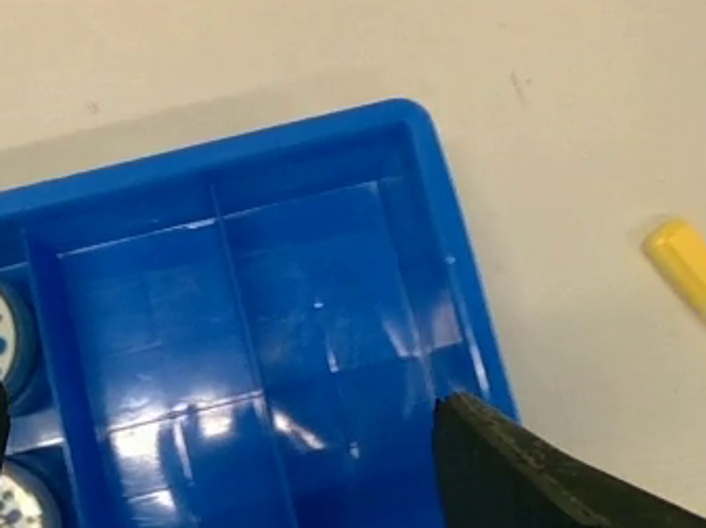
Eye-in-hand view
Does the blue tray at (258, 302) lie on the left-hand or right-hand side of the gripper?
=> right
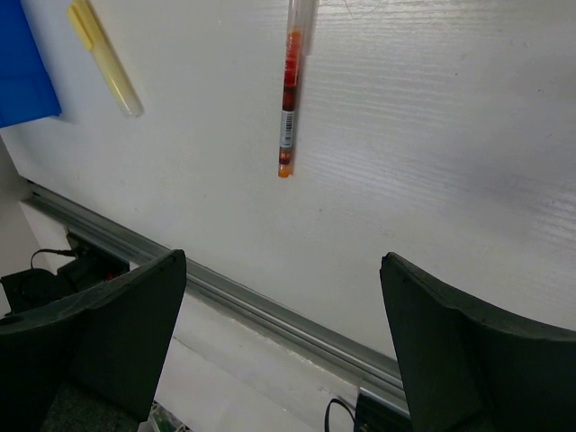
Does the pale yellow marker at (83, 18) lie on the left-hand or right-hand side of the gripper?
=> left
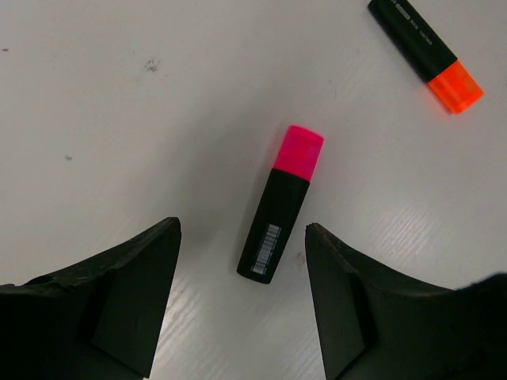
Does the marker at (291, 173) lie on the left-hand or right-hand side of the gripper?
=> right
